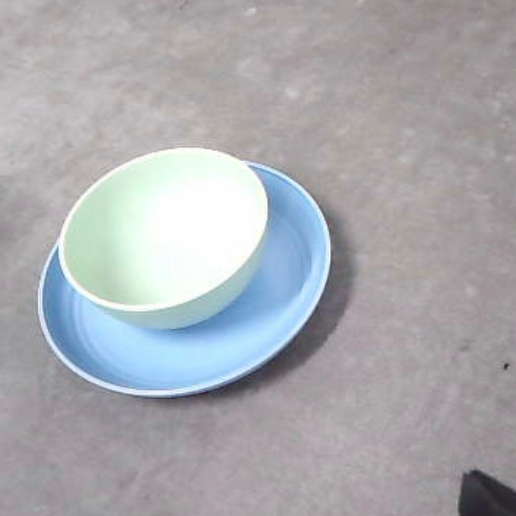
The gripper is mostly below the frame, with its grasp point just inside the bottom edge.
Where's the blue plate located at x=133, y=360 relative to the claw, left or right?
left

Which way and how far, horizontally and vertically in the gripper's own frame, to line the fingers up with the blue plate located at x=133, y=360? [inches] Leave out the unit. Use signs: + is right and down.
[-2.1, 3.7]

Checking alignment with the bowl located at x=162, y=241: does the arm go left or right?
left

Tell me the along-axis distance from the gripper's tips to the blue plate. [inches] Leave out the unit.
11.0

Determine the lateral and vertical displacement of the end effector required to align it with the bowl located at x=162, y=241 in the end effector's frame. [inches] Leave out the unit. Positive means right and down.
[-1.5, 1.3]

